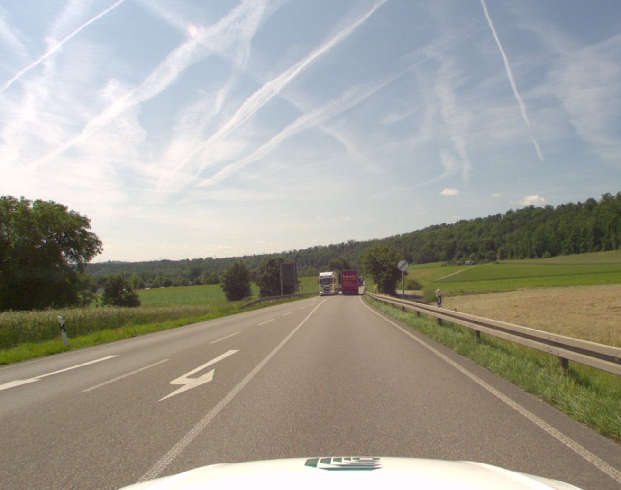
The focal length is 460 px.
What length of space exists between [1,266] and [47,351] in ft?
169

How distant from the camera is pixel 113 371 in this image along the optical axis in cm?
882

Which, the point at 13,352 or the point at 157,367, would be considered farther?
the point at 13,352

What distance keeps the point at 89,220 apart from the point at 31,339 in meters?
47.7

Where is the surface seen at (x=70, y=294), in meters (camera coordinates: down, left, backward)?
(5.97, 27.83, -55.31)

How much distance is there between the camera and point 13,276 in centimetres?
5435

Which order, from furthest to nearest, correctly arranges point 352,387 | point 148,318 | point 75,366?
point 148,318
point 75,366
point 352,387

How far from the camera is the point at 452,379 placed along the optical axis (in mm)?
6918

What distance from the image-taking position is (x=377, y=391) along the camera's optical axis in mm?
6321

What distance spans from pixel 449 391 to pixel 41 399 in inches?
229

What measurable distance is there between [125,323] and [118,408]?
16275 millimetres

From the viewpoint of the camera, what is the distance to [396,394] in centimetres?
612

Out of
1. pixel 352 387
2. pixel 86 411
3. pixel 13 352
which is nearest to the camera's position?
pixel 86 411

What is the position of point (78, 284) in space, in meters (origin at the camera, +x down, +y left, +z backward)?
(5.06, 28.37, -58.34)

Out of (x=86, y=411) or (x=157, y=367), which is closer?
(x=86, y=411)

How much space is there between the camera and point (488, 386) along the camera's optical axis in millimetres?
6412

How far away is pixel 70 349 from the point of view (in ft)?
44.0

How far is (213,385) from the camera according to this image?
7.09 m

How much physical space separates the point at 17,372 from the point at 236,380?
528 centimetres

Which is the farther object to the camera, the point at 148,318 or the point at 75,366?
the point at 148,318

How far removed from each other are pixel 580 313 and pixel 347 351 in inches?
1761

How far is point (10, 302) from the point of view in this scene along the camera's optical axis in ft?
182

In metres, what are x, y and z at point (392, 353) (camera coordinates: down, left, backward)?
(2.36, -1.81, -9.78)
